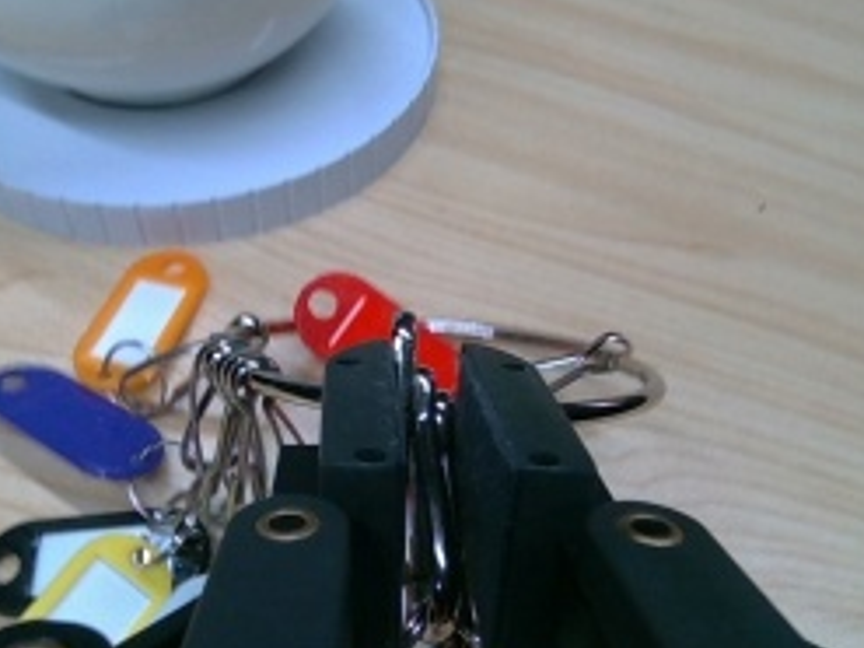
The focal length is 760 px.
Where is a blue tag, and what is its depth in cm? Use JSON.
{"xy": [71, 422], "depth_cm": 16.7}
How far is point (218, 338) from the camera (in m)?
0.185
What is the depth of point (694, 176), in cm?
23.0
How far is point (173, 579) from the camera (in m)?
0.151
